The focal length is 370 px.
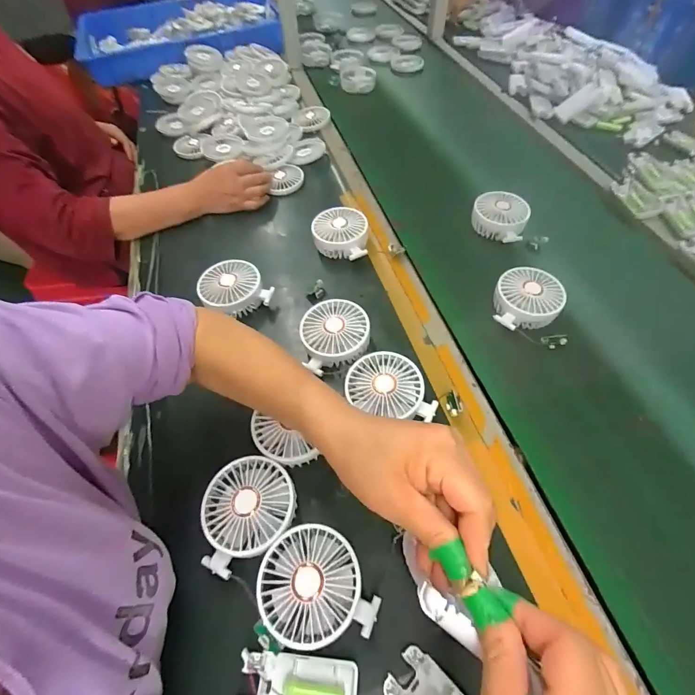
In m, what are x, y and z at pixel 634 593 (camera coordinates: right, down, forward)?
(0.307, 0.261, 0.406)

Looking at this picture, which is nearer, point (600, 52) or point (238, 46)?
point (600, 52)

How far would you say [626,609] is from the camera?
40.2 cm

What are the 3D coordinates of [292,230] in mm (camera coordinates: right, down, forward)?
(-97, -206, 648)

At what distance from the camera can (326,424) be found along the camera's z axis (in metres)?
0.26

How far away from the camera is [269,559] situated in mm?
343

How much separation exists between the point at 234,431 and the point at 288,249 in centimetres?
31.3

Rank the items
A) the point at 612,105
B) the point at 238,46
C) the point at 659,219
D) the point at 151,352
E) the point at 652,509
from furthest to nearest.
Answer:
the point at 238,46, the point at 612,105, the point at 659,219, the point at 652,509, the point at 151,352

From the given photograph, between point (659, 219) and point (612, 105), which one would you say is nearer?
point (659, 219)

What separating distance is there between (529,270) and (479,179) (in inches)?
10.00

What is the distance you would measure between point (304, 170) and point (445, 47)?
0.64 meters

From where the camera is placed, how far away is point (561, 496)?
18.53 inches

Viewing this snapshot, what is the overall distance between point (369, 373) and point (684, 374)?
1.589ft

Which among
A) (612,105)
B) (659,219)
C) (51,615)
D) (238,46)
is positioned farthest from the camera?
(238,46)

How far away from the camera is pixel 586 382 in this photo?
464 mm

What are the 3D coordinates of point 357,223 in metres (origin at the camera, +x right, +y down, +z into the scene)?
(0.015, -0.191, 0.565)

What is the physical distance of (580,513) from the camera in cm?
45.7

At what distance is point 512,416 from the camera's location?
0.50m

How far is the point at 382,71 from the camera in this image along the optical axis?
0.92 m

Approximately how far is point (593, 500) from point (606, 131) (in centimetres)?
72.0

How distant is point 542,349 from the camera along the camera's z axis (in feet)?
1.60

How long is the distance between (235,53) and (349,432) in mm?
1059

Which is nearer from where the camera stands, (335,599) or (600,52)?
(335,599)
